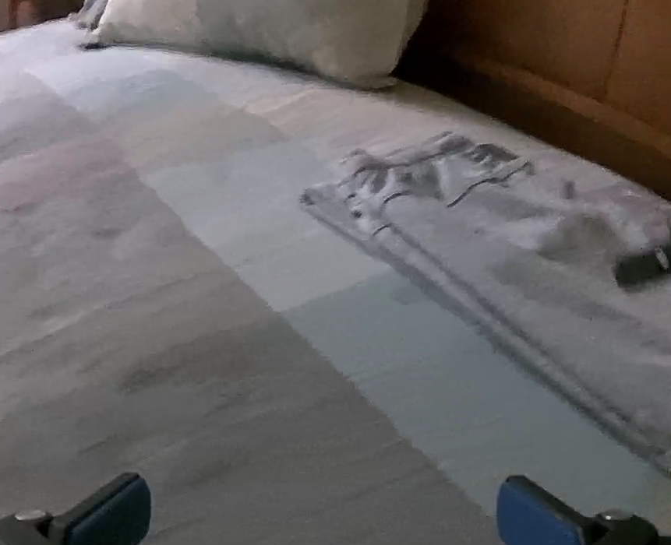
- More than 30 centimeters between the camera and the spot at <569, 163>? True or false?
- true
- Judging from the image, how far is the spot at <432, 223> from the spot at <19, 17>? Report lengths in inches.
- I get 89.0 inches.
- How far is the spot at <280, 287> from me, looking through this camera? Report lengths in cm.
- Somewhere near 40.0 centimeters.
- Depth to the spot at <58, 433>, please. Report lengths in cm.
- I'd say 26.9 centimeters.
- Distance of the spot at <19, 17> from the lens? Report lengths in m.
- Maybe 1.924 meters.
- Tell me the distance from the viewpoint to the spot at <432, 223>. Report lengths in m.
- Somewhere near 0.413 meters.
